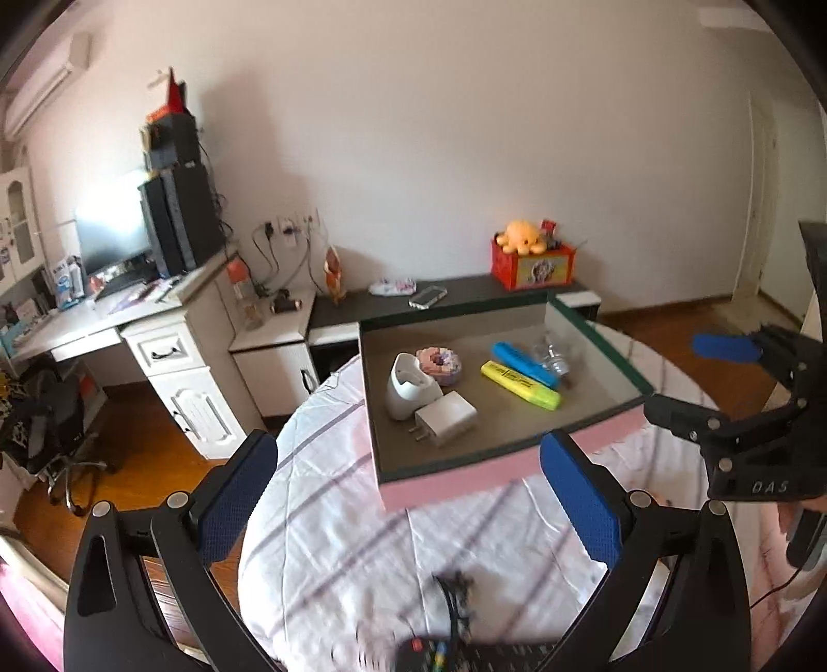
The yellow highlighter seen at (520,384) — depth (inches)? Approx. 13.0in
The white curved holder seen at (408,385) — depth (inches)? Approx. 11.6in
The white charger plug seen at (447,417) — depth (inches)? Approx. 11.6in
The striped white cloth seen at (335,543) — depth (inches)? Approx. 8.4in
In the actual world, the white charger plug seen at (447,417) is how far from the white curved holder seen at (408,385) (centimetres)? Approx. 4.9cm
